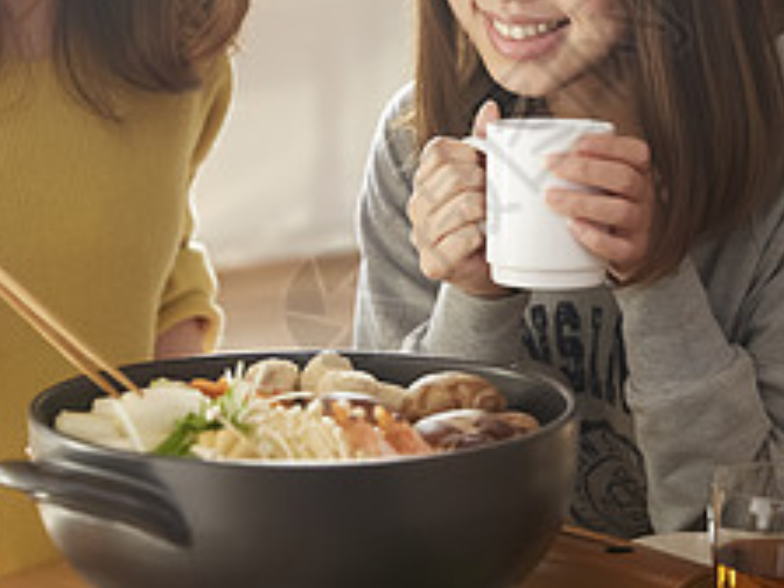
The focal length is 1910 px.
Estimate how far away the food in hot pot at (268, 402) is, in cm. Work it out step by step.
Edge pixels: (58, 417), (535, 417)
Actual size ≈ 28.1 cm
Size in the image = 535 − 58 = 477 px
Depth = focal length × actual size ÷ size in the image = 1910 × 28.1 ÷ 477 = 112.5 cm
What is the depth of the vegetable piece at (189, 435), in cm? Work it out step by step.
Edge pixels: (162, 455), (208, 416)
Actual size ≈ 3.5 cm
Size in the image = √((208 − 162)² + (455 − 416)²) = 60 px
Depth = focal length × actual size ÷ size in the image = 1910 × 3.5 ÷ 60 = 111.4 cm
